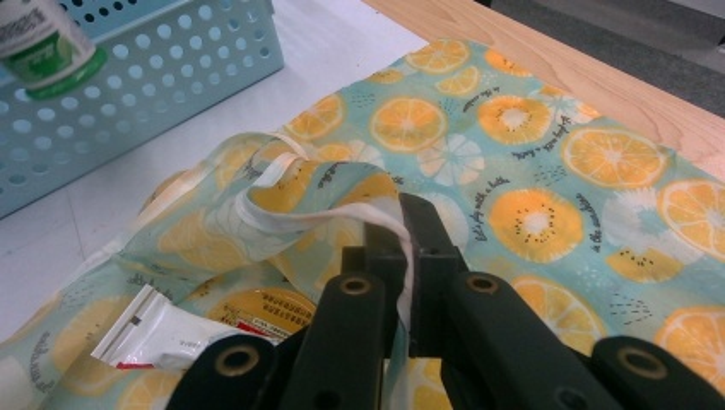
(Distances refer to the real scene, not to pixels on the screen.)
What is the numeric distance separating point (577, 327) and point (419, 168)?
4.75 inches

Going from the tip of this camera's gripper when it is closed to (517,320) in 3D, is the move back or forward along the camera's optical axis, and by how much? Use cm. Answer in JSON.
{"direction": "back", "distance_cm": 5.0}

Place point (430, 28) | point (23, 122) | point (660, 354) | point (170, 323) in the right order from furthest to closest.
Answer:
point (430, 28) > point (23, 122) > point (170, 323) > point (660, 354)

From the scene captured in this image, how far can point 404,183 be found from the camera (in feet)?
0.76

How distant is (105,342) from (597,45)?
149.2cm

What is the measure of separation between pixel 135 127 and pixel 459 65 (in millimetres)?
244

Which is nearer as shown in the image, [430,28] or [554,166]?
[554,166]

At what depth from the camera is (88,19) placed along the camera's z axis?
14.62 inches

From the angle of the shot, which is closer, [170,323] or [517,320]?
[517,320]

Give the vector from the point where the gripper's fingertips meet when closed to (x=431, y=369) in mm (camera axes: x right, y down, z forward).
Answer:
(22, 66, 49)

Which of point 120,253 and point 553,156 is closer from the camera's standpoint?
point 120,253

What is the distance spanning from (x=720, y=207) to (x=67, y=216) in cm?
39.3

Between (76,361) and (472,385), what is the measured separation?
8.56 inches

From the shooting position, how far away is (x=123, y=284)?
187mm

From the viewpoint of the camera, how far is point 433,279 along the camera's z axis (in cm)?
8.0

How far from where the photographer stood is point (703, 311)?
0.550ft

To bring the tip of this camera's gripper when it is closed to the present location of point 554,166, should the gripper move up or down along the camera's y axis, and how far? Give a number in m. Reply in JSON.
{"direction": "up", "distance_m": 0.029}

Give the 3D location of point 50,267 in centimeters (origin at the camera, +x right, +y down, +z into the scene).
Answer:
(-19.7, 4.0, 23.3)

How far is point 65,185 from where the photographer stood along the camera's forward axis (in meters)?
0.27

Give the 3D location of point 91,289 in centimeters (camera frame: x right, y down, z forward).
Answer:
(-13.3, 4.2, 18.1)

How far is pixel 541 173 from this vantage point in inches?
8.58

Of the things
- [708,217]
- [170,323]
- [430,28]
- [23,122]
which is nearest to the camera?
[170,323]

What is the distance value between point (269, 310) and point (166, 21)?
7.71 inches

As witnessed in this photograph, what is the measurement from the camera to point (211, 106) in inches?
11.74

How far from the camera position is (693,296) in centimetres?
17.1

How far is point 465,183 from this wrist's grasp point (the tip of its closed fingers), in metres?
0.12

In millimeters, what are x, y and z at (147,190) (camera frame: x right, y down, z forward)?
(-150, -10, 260)
